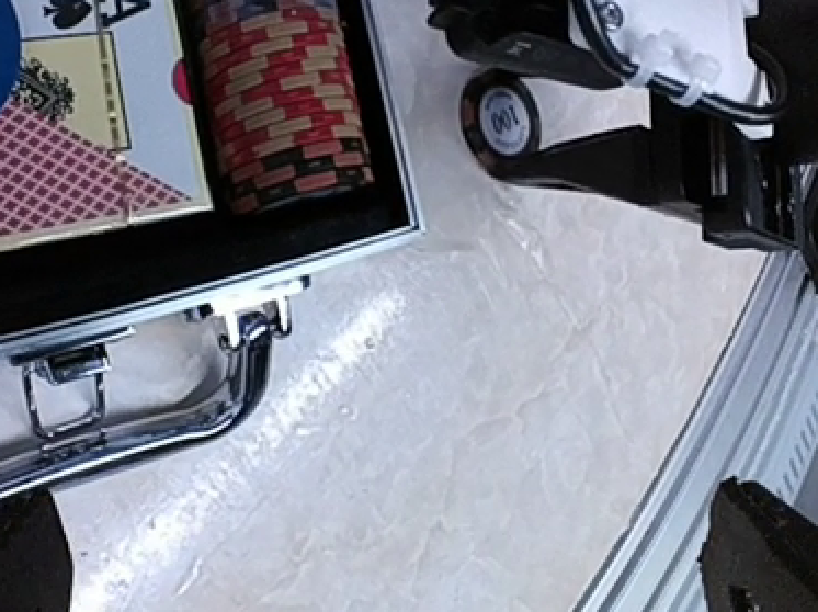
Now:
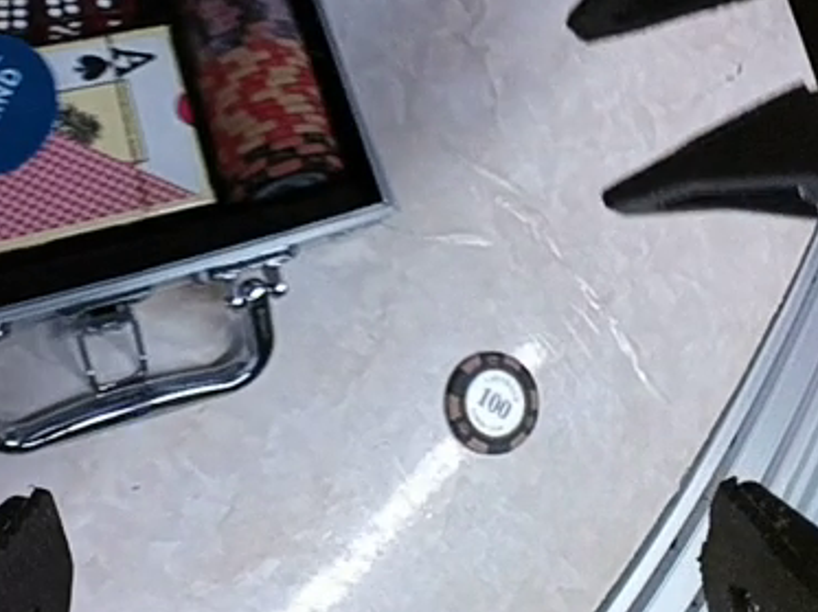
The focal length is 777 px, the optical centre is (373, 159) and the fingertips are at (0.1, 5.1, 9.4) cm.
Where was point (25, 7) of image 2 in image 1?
out of view
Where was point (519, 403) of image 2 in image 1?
[498, 441]
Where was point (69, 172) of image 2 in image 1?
[28, 157]
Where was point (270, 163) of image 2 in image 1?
[299, 174]
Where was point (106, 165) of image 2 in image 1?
[78, 151]
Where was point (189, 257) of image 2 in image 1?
[182, 290]
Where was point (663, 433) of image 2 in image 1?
[621, 470]
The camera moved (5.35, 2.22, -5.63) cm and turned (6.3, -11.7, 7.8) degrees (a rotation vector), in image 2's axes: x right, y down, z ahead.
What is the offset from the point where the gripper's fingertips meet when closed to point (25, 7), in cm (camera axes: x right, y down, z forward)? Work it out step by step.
In image 1: out of view, so can't triangulate
Depth ≈ 24.7 cm
Right of the camera ≈ -12.0 cm
Down from the camera ≈ -5.3 cm
Offset = (right, down, depth) - fingertips = (-12.0, -5.3, 24.7) - (0.1, 5.1, 9.4) = (-12.1, -10.4, 15.3) cm
Between the fingers? no
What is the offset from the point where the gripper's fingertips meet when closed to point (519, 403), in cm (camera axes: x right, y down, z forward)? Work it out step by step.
In image 1: (498, 441)
Lens distortion: large, but it has little effect on this depth
Without the rotation = (498, 441) rotated by (-6.3, 11.7, -7.8) degrees = (728, 530)
Shift in x = 728 - 519 = 209 px
Pixels from centre = 728 - 373 = 355 px
Depth = (focal length · move right - pixels from centre · move ahead) / shift = (777 · 5.35 - 355 · (-5.63)) / 209 = (4156.95 - (-1998.65)) / 209 = 6155.6 / 209 = 29.5 cm
Right of the camera ≈ 5.8 cm
Down from the camera ≈ 9.7 cm
Offset = (right, down, depth) - fingertips = (5.8, 9.7, 29.5) - (0.1, 5.1, 9.4) = (5.7, 4.6, 20.1) cm
Between the fingers? no
